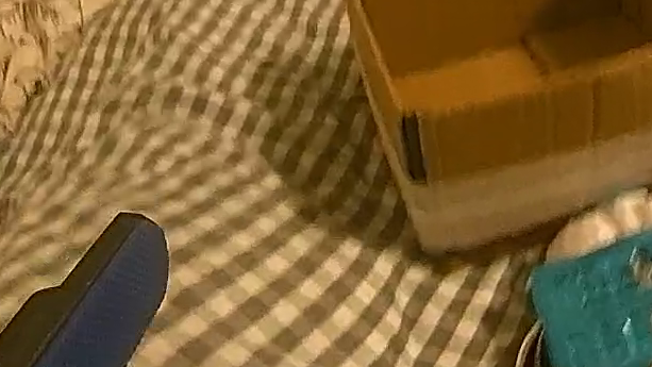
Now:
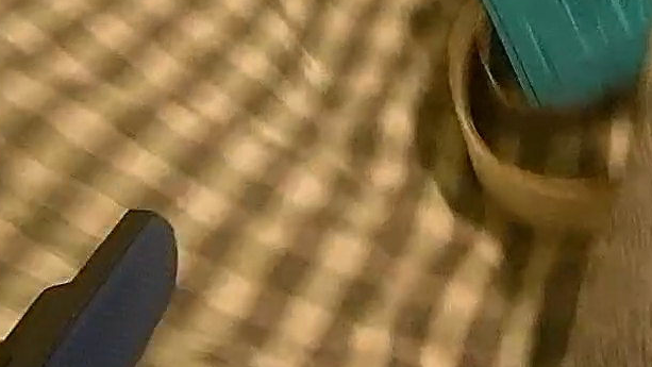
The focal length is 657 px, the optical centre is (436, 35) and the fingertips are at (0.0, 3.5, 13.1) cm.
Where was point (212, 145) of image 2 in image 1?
out of view
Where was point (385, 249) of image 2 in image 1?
out of view
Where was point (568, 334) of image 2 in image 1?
out of view
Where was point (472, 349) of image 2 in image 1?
out of view
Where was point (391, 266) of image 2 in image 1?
out of view
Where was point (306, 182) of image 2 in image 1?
out of view
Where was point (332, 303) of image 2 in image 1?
out of view
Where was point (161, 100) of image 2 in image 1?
[315, 364]
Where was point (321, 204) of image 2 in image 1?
out of view
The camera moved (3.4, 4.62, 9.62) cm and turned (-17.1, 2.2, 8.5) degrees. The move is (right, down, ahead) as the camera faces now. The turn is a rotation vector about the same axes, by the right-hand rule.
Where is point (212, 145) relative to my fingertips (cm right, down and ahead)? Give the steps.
Match in image 1: out of view, so can't triangulate
Depth ≈ 16.7 cm
Right of the camera ≈ -6.0 cm
Down from the camera ≈ 2.9 cm
Offset = (right, down, depth) − fingertips = (-6.0, 2.9, 16.7) − (0.0, 3.5, 13.1) = (-6.0, -0.6, 3.6) cm
Between the fingers? no
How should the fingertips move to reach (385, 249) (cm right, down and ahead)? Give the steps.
Match in image 1: out of view, so can't triangulate
Depth ≈ 16.3 cm
Right of the camera ≈ -1.3 cm
Down from the camera ≈ 5.5 cm
Offset = (right, down, depth) − fingertips = (-1.3, 5.5, 16.3) − (0.0, 3.5, 13.1) = (-1.3, 2.0, 3.2) cm
Between the fingers? no
